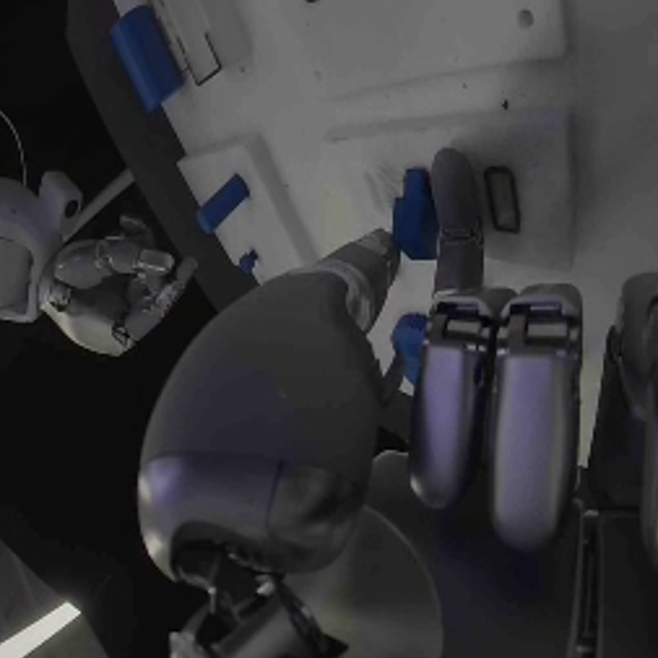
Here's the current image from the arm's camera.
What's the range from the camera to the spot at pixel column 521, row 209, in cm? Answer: Depth: 11.0 cm.
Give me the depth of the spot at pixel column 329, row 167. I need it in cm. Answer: Depth: 17.4 cm.
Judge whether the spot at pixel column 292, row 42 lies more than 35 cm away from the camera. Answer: No
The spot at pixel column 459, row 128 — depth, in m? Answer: Looks like 0.109 m.
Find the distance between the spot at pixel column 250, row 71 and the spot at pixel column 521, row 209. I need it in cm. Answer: Around 16.1 cm.
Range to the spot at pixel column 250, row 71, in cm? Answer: It's roughly 18.2 cm from the lens.
